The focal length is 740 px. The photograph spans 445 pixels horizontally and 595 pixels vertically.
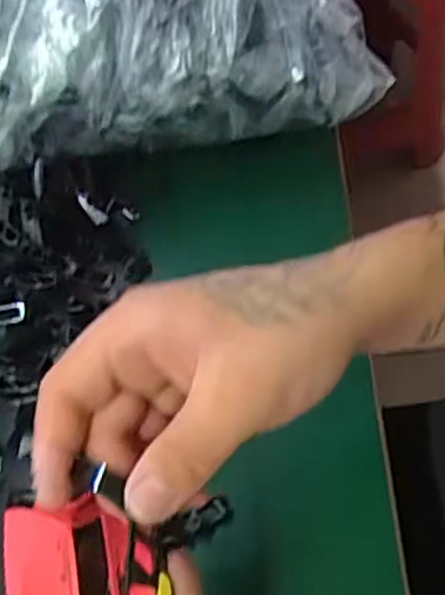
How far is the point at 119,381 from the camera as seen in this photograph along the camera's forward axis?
286 mm

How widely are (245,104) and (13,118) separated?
5.54 inches

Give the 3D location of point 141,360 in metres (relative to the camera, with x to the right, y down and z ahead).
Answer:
(-0.030, 0.024, 0.279)

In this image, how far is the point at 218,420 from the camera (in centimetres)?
26.6

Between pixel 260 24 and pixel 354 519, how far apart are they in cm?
29.7

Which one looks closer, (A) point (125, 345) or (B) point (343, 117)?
(A) point (125, 345)

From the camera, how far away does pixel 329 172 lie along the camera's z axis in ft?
1.790

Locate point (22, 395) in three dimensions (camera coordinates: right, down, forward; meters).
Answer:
(-0.113, 0.057, 0.425)

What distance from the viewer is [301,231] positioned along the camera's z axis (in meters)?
0.566

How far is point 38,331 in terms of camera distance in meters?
0.441

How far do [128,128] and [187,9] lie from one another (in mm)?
77

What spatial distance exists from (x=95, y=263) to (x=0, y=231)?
60mm

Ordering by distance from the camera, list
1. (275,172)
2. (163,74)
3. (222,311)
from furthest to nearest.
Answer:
(275,172) > (163,74) > (222,311)

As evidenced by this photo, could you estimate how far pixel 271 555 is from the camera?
0.385 meters

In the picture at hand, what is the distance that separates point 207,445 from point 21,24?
0.291m

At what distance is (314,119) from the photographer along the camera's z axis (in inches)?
20.03

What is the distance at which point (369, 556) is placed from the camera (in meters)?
0.385

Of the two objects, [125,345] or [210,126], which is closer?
[125,345]

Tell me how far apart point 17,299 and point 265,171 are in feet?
0.644

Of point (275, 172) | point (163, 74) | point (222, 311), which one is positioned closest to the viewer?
point (222, 311)

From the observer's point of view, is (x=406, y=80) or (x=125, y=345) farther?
(x=406, y=80)

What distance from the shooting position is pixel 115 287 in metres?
0.457

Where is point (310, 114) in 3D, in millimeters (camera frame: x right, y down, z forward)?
(58, -117, 506)
